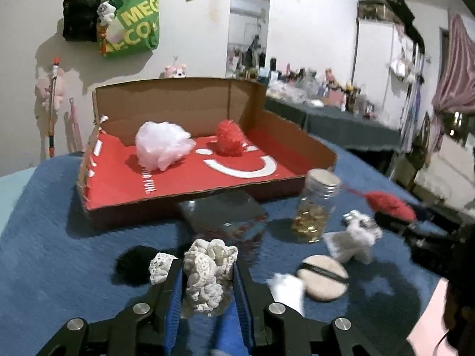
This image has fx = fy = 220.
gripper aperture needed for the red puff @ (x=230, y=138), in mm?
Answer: 57 millimeters
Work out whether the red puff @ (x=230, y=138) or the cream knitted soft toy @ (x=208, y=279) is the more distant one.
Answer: the red puff
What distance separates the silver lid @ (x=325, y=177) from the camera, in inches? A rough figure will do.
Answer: 8 inches
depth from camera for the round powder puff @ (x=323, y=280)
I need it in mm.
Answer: 182 millimeters
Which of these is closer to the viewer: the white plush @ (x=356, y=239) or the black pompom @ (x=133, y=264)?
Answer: the black pompom
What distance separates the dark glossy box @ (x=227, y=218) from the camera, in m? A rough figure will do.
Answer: 0.17 meters
